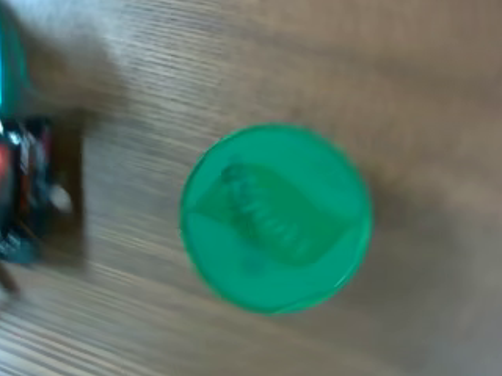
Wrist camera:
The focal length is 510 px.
Find the distance between the green cap seen at (275, 204) and the camera. Tell me briefly. Answer: About 17.3cm from the camera.
In this image, is the green cap seen at (275, 204) narrower than 10cm? Answer: yes
